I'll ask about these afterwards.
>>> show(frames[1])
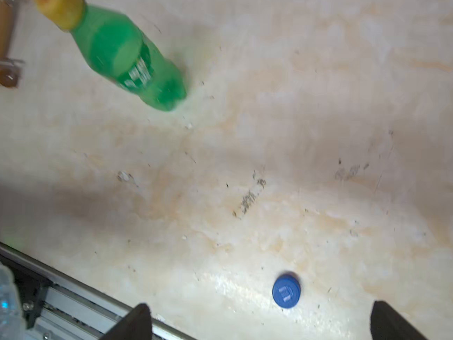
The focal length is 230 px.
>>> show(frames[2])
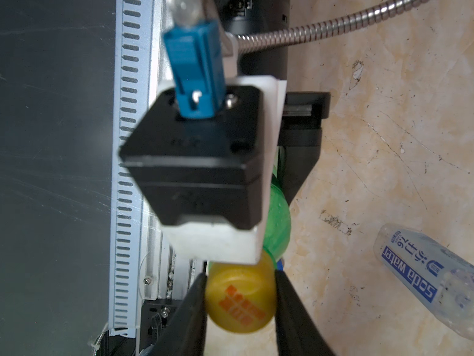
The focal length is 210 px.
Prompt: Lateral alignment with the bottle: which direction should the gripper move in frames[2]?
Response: right

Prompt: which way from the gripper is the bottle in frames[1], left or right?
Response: left

